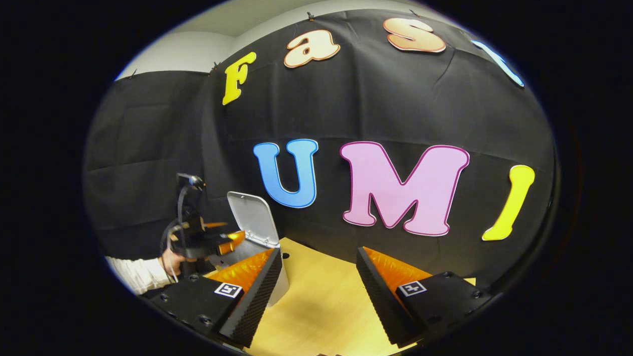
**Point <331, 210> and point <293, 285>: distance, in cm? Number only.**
44.8

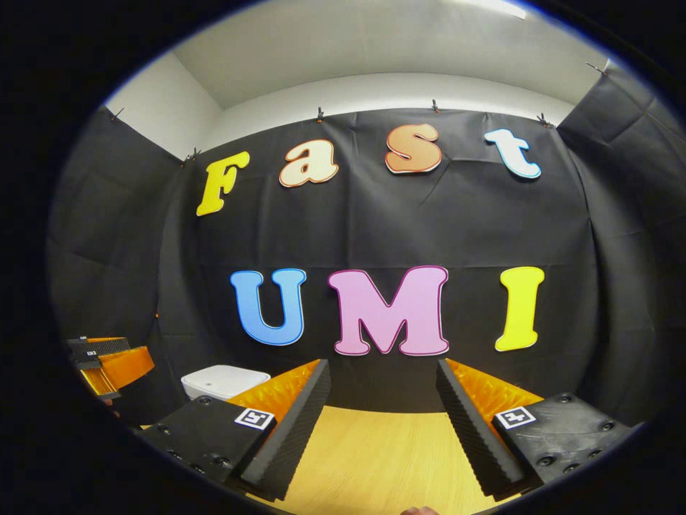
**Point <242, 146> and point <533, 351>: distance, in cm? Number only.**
157.1

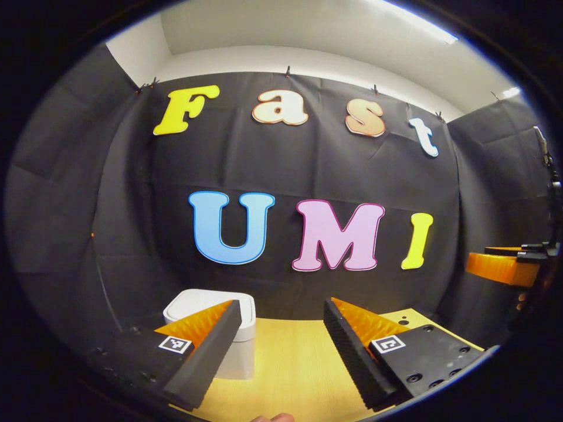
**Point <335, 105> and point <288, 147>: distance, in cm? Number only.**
36.1

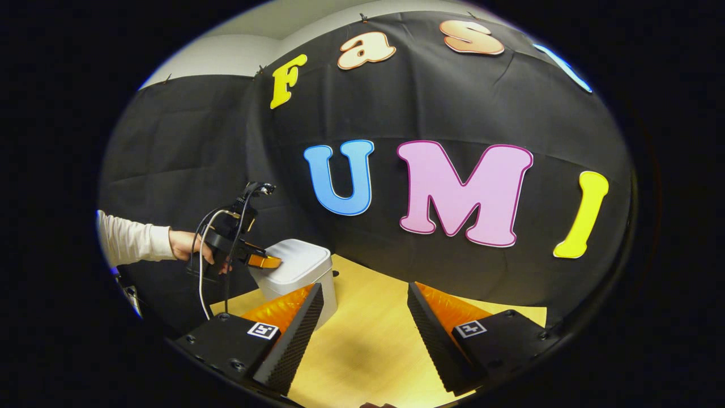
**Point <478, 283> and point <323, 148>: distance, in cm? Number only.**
80.8

